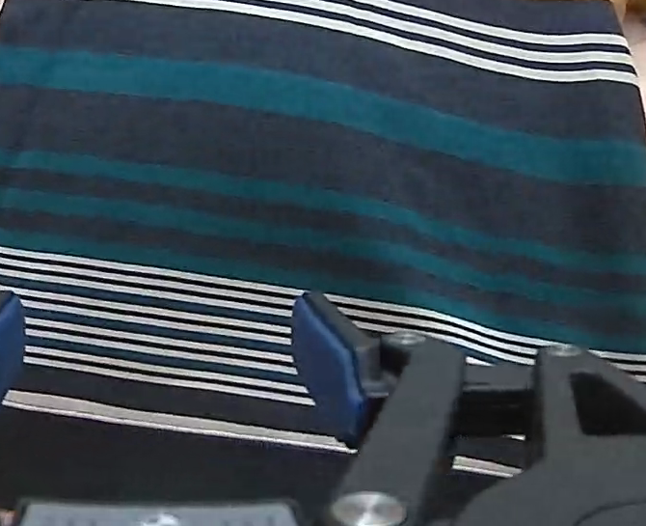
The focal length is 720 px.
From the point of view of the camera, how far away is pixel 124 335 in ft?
1.221

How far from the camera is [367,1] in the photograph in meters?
0.458

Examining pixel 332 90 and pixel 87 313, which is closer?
pixel 87 313

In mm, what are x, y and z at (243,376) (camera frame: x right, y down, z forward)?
(-41, 61, 381)

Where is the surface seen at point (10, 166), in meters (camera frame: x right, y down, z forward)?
(-0.178, -0.053, 0.382)

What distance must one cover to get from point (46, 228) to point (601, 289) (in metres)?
0.330

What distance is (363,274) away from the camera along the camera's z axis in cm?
40.0

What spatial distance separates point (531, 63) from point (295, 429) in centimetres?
28.3

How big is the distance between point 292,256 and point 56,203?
0.135m

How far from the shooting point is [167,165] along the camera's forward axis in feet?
1.297

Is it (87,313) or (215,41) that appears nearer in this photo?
(87,313)

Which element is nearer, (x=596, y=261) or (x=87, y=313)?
(x=87, y=313)

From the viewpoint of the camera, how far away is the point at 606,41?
0.459 metres

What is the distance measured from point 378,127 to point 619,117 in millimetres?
168

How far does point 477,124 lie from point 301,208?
0.430ft

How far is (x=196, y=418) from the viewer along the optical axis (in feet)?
1.226

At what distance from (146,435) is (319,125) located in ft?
0.652

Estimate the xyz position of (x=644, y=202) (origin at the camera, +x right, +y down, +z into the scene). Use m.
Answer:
(0.210, -0.030, 0.434)

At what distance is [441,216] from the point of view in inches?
16.54

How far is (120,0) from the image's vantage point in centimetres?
42.4

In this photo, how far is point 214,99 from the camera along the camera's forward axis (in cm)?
40.8
